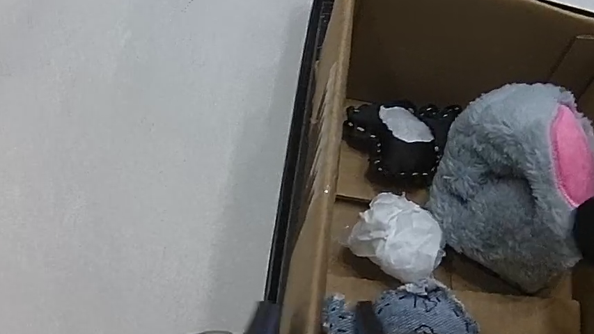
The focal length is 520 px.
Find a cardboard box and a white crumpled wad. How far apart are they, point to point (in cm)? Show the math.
Cardboard box: pixel (504, 19), depth ≈ 22.0 cm
White crumpled wad: pixel (396, 239), depth ≈ 20.1 cm
Difference across the image ≈ 11.1 cm
Depth difference = 22.0 - 20.1 = 1.9 cm
Straight-line distance = √(difference across the image² + depth difference²) = √(11.1² + 1.9²) = 11.3 cm
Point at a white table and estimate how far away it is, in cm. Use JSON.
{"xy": [44, 75], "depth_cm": 28.8}
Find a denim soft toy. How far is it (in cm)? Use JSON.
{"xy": [420, 319], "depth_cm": 18.9}
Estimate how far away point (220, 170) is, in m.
0.259
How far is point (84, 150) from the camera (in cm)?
26.0
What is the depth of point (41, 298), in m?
0.214
